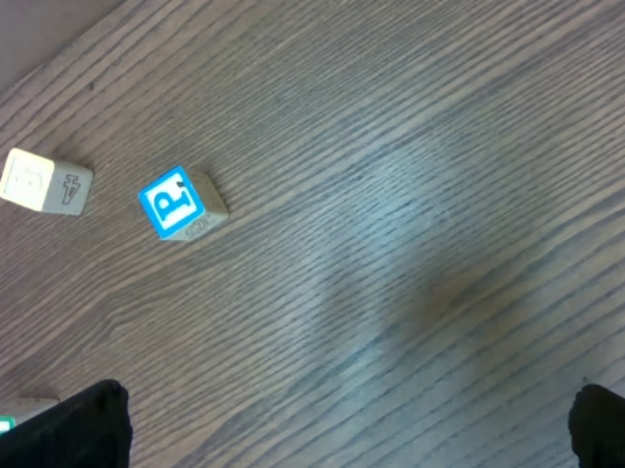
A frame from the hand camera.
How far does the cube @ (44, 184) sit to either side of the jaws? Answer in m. left by 0.177
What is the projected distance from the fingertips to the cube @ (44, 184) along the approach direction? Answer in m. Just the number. 0.163
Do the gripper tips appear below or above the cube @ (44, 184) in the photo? below
